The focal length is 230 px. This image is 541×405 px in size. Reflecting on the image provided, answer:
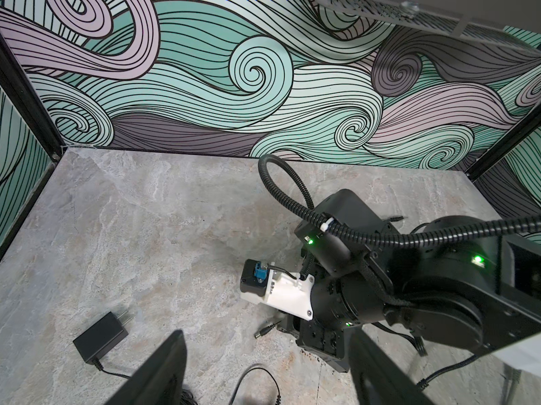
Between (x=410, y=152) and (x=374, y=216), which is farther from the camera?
(x=410, y=152)

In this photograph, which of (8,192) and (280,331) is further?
(8,192)

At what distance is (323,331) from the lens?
0.884ft

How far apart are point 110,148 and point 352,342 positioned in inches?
25.99

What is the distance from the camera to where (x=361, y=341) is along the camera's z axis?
83 mm

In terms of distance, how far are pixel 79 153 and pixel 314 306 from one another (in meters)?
0.573

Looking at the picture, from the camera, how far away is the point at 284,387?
31.9cm

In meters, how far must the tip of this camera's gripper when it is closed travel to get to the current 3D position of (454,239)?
0.150

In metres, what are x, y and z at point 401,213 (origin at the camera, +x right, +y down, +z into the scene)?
(0.334, 0.026, 0.585)

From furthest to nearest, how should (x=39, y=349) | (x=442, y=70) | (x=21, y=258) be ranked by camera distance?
(x=442, y=70) → (x=21, y=258) → (x=39, y=349)

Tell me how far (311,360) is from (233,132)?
1.577 feet

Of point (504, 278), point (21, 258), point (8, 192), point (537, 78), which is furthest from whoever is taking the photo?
point (537, 78)

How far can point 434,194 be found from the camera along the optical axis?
0.655 m

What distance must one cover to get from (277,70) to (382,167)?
0.410 m

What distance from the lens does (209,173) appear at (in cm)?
53.9

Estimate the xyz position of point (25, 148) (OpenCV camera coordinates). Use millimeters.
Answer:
(-498, -103, 457)

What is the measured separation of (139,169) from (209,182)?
15.4cm

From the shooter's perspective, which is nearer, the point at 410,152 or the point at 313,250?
the point at 313,250

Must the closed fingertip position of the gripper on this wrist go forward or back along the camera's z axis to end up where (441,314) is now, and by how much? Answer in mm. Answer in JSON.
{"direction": "forward", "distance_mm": 56}

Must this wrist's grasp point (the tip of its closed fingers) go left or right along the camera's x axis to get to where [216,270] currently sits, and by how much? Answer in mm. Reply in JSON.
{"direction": "left", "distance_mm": 95}

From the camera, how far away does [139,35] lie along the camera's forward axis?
16.14 inches

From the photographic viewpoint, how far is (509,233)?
14.4cm

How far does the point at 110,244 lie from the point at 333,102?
0.549 metres

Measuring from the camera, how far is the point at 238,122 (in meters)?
0.558

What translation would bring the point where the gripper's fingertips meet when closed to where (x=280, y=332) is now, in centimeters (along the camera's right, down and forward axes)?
(1.8, 14.2, 26.8)

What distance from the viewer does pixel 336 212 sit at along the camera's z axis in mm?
197

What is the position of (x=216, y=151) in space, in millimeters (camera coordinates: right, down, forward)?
(-143, -127, 606)
